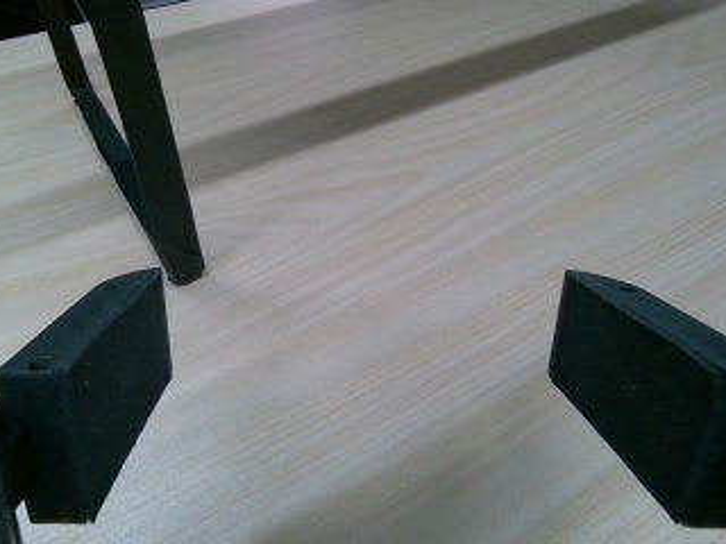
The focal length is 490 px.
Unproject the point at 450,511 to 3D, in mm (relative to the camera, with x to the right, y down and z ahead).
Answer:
(16, 46, 96)

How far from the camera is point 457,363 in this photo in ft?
0.401

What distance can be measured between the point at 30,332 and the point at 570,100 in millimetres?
234

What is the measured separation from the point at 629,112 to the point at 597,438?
169 mm

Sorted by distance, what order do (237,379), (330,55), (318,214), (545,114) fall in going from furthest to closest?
1. (330,55)
2. (545,114)
3. (318,214)
4. (237,379)

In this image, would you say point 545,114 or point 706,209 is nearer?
point 706,209

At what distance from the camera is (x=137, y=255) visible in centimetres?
15.1

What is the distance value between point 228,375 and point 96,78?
22.6 cm

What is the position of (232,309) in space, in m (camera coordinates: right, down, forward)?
(-0.036, 0.010, 0.134)

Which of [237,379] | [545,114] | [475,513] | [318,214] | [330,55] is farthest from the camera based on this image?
[330,55]

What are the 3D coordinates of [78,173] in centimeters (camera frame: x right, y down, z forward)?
(-11.5, -4.0, 18.8)

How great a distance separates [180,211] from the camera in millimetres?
121

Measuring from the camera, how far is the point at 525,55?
0.277 meters

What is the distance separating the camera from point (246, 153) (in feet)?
0.658

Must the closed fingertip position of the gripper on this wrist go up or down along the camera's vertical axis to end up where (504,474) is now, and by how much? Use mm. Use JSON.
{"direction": "down", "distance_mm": 33}

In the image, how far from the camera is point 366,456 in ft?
0.340

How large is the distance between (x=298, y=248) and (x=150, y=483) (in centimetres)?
8.0

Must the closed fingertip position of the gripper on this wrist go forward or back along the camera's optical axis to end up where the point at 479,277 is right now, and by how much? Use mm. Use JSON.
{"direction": "forward", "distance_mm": 32}

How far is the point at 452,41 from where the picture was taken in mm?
297

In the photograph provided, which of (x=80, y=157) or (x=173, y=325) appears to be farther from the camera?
(x=80, y=157)

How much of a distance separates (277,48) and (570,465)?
27.8cm

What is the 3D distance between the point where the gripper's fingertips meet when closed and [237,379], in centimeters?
3.5

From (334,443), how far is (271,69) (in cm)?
22.9

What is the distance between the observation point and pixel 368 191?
7.01 inches

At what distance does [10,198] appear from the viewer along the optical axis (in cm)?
17.6

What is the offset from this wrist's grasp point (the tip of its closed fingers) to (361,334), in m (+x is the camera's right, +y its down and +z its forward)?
(0.000, 0.009, 0.015)

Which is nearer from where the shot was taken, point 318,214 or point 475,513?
point 475,513
